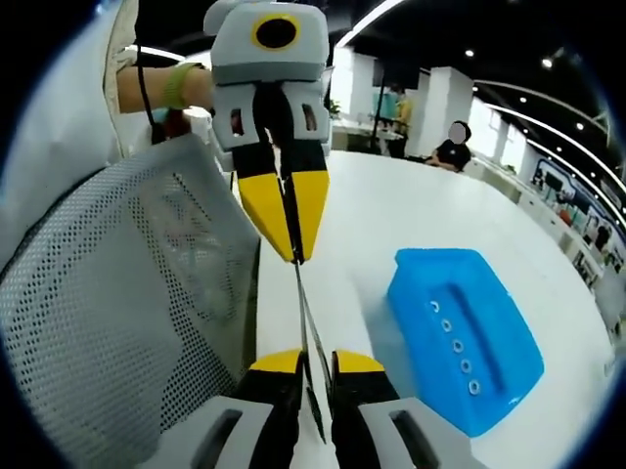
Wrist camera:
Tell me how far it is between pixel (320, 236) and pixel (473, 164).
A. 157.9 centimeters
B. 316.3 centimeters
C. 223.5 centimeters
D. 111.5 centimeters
B
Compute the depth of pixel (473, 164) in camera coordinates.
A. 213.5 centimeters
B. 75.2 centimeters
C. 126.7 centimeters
A
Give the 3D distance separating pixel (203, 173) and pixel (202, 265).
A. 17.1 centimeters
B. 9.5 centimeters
B
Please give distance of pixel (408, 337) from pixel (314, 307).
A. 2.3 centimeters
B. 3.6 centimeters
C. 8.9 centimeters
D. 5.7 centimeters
C
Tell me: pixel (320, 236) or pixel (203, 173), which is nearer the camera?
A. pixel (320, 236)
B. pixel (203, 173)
B
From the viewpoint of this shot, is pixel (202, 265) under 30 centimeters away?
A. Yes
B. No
A
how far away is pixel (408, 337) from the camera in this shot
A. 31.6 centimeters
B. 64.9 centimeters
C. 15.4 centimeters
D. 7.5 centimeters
C
